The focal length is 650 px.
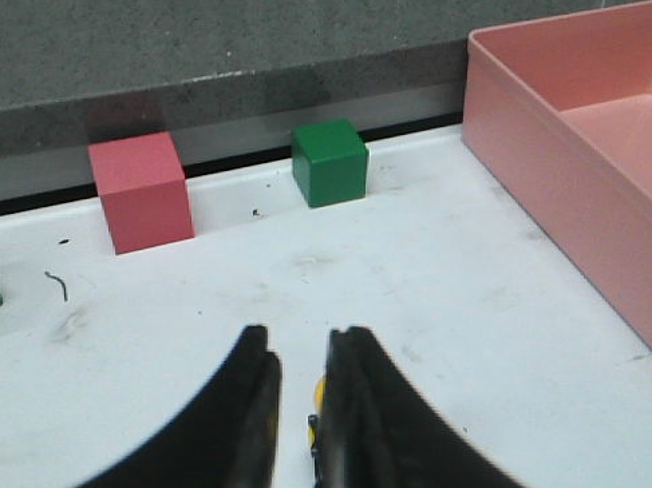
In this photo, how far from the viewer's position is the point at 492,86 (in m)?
0.52

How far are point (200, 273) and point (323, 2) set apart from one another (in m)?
0.28

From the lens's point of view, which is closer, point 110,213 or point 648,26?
point 110,213

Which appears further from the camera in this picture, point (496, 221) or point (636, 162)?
point (636, 162)

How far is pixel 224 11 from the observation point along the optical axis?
569 mm

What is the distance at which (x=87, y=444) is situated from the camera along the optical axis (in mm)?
383

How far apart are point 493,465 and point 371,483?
16 millimetres

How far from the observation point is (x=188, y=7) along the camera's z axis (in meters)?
0.57

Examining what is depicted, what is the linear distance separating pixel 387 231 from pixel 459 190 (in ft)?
0.27

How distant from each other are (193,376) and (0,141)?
224 mm

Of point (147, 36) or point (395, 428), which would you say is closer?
point (395, 428)

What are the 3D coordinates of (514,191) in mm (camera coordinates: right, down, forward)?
(153, -42, 535)

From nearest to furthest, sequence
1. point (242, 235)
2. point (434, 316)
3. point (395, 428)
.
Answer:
1. point (395, 428)
2. point (434, 316)
3. point (242, 235)

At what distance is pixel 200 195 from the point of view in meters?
0.54

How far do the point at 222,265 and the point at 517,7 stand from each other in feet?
1.16

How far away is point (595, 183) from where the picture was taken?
17.23 inches

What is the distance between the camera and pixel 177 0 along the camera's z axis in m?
0.58

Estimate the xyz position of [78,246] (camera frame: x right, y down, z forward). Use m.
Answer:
(-0.186, 0.002, 0.492)

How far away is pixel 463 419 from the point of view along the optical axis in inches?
15.84

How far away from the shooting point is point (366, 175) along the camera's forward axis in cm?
52.3

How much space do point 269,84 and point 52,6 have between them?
0.706 ft

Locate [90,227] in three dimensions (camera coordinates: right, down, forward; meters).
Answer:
(-0.182, -0.013, 0.506)

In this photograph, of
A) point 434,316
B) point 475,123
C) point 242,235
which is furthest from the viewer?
point 475,123
